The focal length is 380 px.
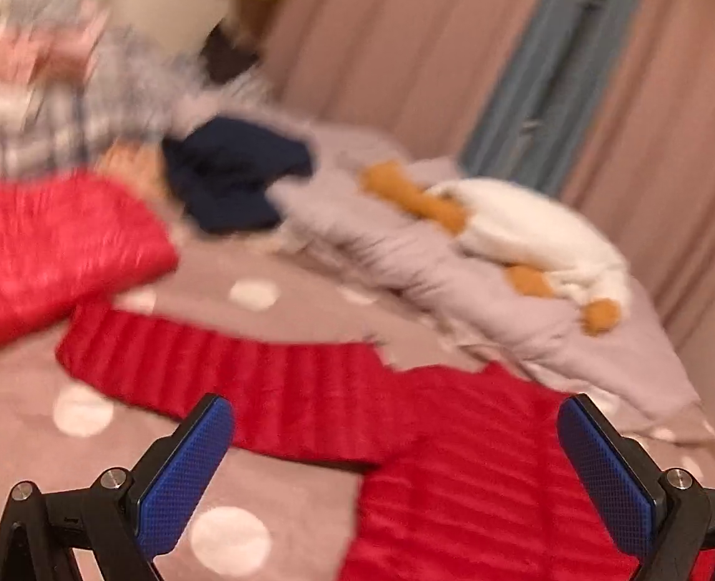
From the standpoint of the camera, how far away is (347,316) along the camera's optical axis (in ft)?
1.927

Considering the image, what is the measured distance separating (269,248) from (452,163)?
0.716 metres

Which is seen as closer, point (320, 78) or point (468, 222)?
point (468, 222)

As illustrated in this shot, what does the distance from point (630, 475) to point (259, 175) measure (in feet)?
2.449

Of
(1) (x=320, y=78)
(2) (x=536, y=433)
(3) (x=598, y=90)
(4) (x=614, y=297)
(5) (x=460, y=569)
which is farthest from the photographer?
(1) (x=320, y=78)

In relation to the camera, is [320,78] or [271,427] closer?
[271,427]

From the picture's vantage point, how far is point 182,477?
0.081 metres

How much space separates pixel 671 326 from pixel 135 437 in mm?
1743

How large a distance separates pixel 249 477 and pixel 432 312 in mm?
421

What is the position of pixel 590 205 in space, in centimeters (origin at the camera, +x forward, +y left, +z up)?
(118.8, -84.2, 31.2)

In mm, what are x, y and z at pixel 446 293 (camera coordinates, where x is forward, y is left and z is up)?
(642, -151, -6)

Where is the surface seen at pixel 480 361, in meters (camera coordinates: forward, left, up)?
(0.598, -0.199, -0.117)

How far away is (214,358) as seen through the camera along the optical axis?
1.323 ft

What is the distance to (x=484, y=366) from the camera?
23.27 inches

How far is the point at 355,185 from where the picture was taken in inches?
37.59

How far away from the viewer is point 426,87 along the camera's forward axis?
50.42 inches

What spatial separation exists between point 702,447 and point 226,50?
1.773 meters

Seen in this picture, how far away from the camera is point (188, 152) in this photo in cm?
66.2

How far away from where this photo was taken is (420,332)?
61.2cm

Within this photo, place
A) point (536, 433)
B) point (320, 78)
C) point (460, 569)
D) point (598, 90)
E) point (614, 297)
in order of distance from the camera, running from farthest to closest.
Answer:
point (320, 78) → point (598, 90) → point (614, 297) → point (536, 433) → point (460, 569)

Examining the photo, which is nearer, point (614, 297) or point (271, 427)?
point (271, 427)

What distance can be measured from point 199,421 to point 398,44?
1520 millimetres

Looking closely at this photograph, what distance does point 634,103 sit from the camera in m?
0.984
